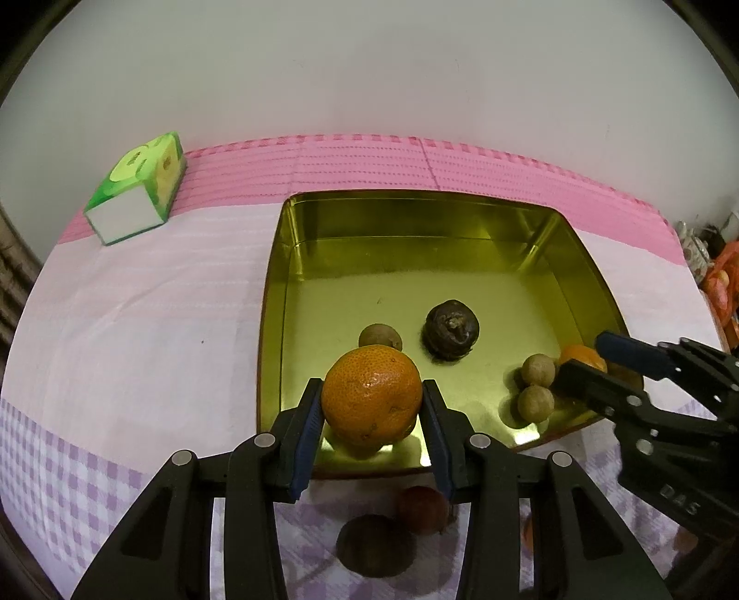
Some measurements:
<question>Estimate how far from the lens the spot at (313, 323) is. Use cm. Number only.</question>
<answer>18.7</answer>
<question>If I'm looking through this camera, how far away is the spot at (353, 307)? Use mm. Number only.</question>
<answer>196</answer>
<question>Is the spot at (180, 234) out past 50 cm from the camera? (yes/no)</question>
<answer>No.</answer>
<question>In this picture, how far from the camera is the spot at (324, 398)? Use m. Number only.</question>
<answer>0.103</answer>
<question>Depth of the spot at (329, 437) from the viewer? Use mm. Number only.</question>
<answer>150</answer>
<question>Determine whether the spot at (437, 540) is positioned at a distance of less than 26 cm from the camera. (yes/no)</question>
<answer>Yes.</answer>
